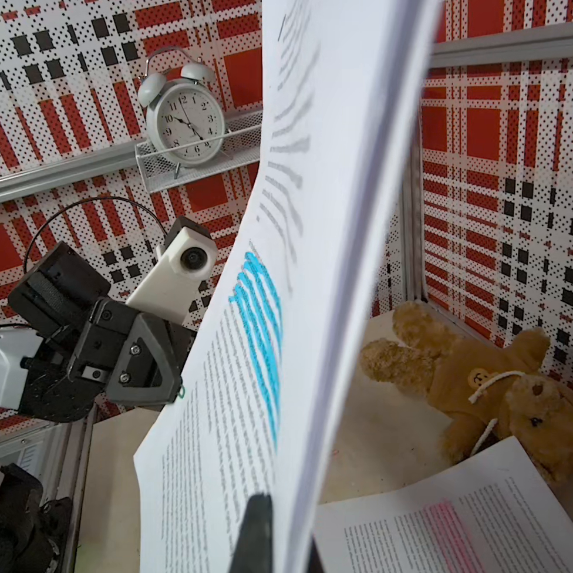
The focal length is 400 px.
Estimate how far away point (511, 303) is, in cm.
67.8
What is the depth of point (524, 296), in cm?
64.9
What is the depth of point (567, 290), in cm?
57.0
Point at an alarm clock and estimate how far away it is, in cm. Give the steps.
Position in the image: (186, 125)
Edges: (146, 114), (214, 98)
Apparent span = sqrt((214 - 146)**2 + (114 - 98)**2) = 70 px
True span ~ 10.1 cm
Depth = focal length * true span / apparent span = 400 * 10.1 / 70 = 57.7 cm
